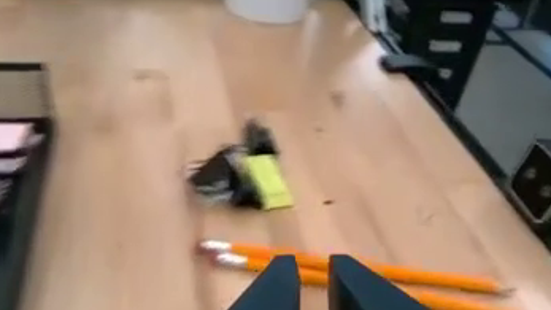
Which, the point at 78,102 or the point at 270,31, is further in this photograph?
the point at 270,31

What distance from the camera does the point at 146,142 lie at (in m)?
0.38

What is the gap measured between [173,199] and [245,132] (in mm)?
93

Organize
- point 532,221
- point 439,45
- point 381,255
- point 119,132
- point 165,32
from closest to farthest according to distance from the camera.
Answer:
1. point 381,255
2. point 532,221
3. point 119,132
4. point 165,32
5. point 439,45

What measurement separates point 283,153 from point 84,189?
14.4cm

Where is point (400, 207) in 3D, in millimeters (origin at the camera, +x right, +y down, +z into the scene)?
(86, 36, 354)

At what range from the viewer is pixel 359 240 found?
0.32m

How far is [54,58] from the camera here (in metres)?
0.46

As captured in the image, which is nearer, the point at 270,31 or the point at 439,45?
the point at 270,31

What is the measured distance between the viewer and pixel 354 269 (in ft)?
0.31

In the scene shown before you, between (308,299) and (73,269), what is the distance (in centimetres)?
13.0

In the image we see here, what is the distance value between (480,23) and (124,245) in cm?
63.9

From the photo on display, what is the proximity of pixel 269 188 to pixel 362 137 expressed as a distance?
10.9 centimetres

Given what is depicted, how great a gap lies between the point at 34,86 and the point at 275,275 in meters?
0.32

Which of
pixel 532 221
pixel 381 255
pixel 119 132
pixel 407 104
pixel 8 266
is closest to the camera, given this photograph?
pixel 8 266

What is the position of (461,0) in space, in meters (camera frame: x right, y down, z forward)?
(0.255, -0.211, 0.723)

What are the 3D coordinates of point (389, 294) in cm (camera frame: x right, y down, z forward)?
(1.8, 2.3, 8.2)

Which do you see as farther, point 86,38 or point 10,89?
point 86,38

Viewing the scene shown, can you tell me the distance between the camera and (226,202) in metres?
0.34

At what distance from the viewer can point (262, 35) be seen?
0.55m

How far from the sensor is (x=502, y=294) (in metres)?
0.30

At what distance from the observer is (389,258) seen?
31.3cm

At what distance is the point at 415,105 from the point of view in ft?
1.55
